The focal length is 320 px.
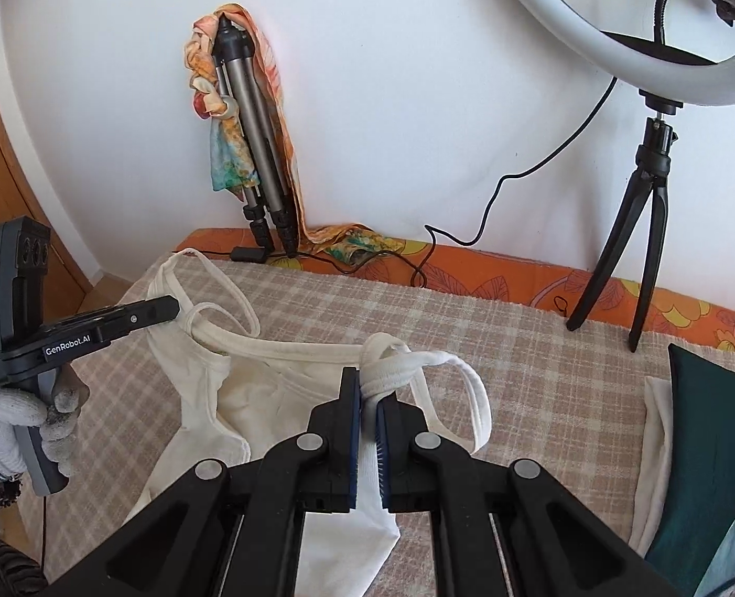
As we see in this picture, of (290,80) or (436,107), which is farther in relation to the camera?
(290,80)

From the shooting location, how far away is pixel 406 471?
0.073m

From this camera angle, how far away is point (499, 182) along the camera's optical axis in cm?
28.1

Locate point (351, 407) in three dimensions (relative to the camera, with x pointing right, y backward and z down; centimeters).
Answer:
(-0.5, -9.5, 3.3)

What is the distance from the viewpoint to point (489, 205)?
0.322 metres

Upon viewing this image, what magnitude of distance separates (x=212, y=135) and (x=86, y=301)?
5.036 feet

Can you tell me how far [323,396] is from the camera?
0.175 meters

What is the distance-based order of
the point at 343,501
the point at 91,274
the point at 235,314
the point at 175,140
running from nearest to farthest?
1. the point at 343,501
2. the point at 235,314
3. the point at 175,140
4. the point at 91,274

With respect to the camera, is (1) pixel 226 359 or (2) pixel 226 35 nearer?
(1) pixel 226 359

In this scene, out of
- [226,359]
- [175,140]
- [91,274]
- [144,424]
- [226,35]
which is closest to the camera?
[226,359]

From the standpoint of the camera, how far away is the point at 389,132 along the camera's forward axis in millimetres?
310

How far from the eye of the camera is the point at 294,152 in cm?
33.5

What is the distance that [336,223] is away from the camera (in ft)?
1.429

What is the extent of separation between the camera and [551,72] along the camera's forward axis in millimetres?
194

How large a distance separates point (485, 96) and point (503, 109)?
0.068 feet

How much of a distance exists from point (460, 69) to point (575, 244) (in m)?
0.223

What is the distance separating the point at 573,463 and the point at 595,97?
0.305 meters

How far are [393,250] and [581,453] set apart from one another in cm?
30.6

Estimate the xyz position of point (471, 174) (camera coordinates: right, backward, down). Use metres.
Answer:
(0.109, -0.308, -0.130)

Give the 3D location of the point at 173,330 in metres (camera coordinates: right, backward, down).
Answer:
(-0.144, -0.208, 0.025)

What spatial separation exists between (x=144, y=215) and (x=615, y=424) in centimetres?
95.6

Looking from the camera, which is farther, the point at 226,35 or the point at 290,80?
the point at 290,80

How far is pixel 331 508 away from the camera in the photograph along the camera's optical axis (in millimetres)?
66
